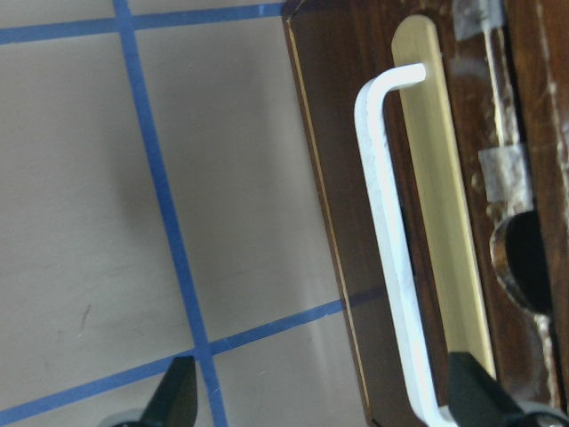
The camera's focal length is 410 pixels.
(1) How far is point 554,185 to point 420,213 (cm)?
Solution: Straight line: 7.0 cm.
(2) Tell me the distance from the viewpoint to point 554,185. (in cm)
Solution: Close to 13.5 cm.
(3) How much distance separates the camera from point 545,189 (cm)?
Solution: Point 545,189 sits about 13.9 cm away.
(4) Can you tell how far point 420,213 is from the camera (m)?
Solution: That's 0.201 m.
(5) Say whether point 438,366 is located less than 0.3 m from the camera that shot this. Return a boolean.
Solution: True
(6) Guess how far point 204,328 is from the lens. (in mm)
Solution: Close to 309 mm.
